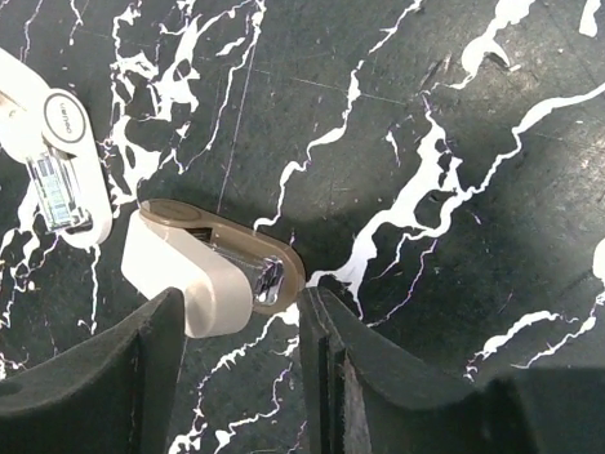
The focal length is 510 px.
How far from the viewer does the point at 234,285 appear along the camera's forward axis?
0.507 ft

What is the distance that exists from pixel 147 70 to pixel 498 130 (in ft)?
0.433

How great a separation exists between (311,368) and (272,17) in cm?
11.9

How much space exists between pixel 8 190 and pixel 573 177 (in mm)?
240

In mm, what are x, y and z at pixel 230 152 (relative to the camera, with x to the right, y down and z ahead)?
(-28, -28, 192)

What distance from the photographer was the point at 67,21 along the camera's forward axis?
21.0cm

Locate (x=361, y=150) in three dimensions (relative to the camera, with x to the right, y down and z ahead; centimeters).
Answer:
(2.0, -2.6, 17.3)

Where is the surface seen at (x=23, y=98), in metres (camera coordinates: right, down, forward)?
(-0.107, -0.049, 0.189)

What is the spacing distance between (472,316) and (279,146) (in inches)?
3.46

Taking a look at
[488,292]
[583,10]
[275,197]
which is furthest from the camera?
[275,197]

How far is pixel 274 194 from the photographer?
0.188 m

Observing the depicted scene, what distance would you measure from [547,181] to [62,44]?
19.6 centimetres

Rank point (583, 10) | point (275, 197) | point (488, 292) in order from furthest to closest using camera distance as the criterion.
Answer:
point (275, 197) > point (488, 292) > point (583, 10)

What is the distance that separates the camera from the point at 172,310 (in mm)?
131

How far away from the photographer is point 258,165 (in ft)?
0.617

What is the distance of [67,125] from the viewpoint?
0.202 m

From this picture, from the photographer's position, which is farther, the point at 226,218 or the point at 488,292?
the point at 226,218

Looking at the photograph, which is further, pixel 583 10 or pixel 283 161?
pixel 283 161

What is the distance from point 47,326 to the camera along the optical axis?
24.6 centimetres

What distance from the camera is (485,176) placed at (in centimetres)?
16.0

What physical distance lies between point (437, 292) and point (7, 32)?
21.8cm

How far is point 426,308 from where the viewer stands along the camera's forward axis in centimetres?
17.4

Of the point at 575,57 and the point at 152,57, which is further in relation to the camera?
the point at 152,57
